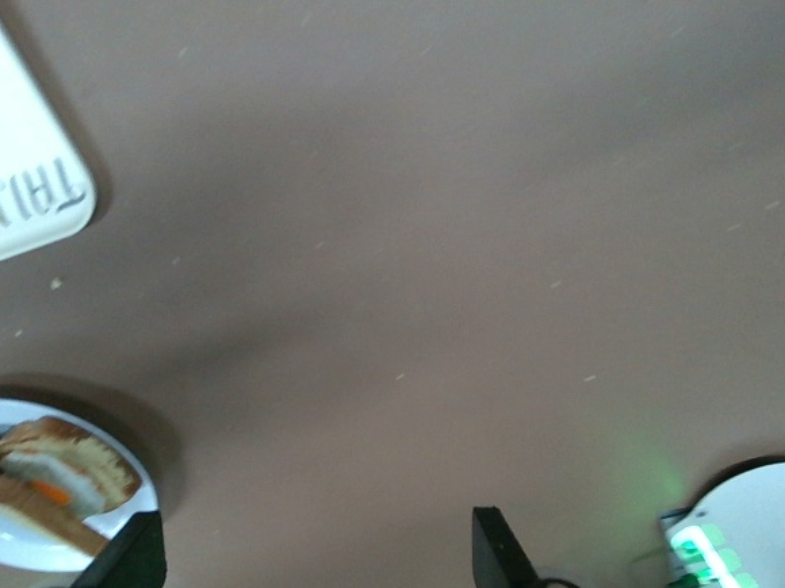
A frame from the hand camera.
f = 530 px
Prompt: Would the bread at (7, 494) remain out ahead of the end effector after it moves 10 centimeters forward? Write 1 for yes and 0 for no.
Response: 1

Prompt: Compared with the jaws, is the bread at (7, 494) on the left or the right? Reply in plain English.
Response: To reach the bread at (7, 494), the hand has to go left.

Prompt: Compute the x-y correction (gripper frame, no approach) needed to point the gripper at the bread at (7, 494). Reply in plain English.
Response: The alignment correction needed for the bread at (7, 494) in the gripper frame is 24.9 centimeters to the left and 9.2 centimeters down.

